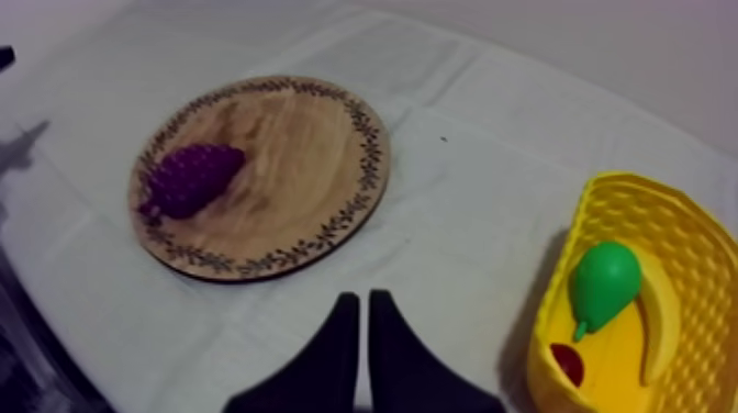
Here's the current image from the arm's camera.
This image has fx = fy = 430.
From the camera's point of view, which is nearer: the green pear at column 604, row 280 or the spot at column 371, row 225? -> The green pear at column 604, row 280
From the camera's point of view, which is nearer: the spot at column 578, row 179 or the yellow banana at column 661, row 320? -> The yellow banana at column 661, row 320
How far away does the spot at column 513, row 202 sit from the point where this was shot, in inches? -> 17.4 inches
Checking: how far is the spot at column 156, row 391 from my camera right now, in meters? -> 0.312 meters
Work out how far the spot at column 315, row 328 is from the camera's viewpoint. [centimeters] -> 35.6 centimeters
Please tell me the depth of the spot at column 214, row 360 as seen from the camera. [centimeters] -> 33.3 centimeters
